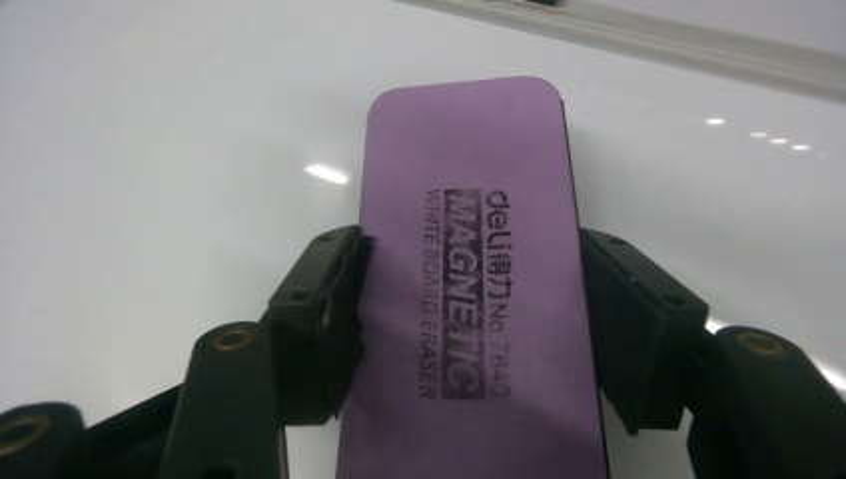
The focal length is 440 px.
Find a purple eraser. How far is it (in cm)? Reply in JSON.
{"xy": [471, 406], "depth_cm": 7.8}
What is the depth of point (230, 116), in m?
0.159
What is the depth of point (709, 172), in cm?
12.8
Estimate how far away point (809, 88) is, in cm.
13.3
